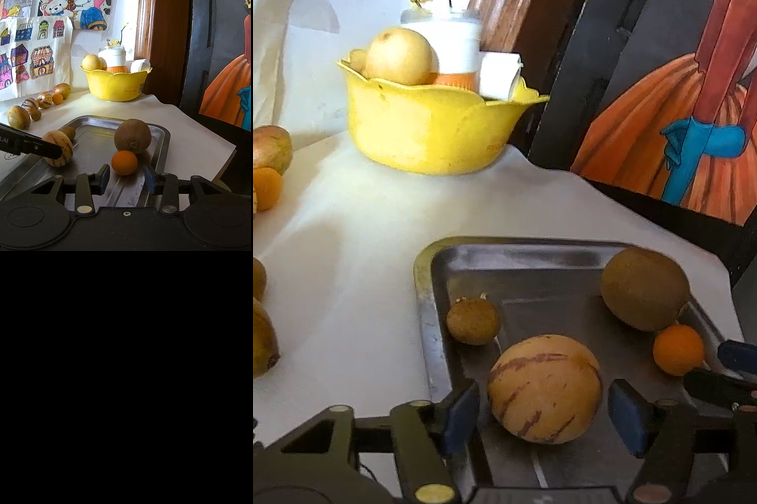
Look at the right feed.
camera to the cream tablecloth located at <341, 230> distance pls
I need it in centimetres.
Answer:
around 23.5 centimetres
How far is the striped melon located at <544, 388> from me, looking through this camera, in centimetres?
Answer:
around 14.6 centimetres
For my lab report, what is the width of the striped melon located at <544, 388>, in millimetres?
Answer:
around 50 millimetres
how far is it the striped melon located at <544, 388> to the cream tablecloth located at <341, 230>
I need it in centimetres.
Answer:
around 19.0 centimetres
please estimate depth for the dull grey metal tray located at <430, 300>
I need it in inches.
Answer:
around 8.0 inches
